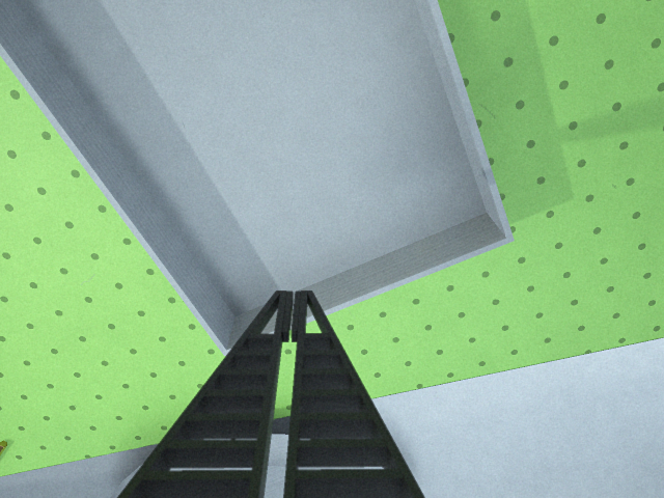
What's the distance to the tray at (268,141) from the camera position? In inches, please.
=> 8.7
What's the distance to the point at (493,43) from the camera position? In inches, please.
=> 8.2
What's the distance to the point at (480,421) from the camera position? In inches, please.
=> 12.4
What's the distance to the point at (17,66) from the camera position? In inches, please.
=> 7.0
